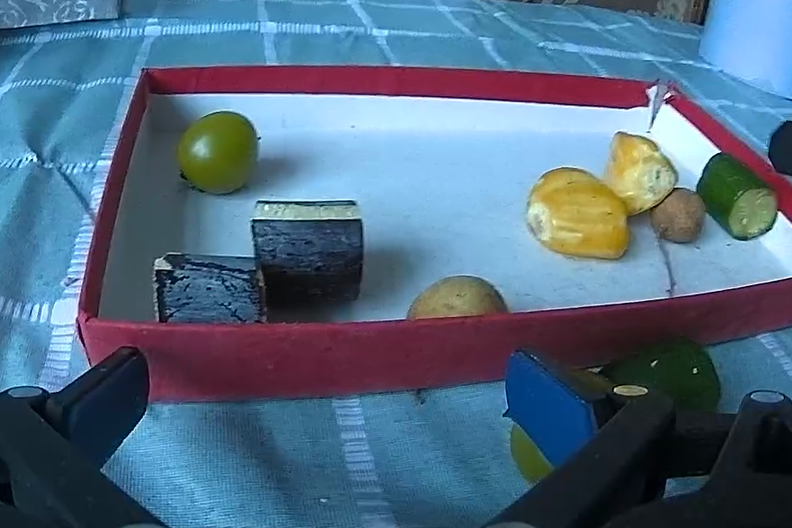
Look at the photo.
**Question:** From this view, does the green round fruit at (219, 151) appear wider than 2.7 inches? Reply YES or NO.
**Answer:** NO.

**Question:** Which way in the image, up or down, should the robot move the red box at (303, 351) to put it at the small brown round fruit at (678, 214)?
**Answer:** up

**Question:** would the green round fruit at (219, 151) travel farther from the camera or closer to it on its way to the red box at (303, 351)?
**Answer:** closer

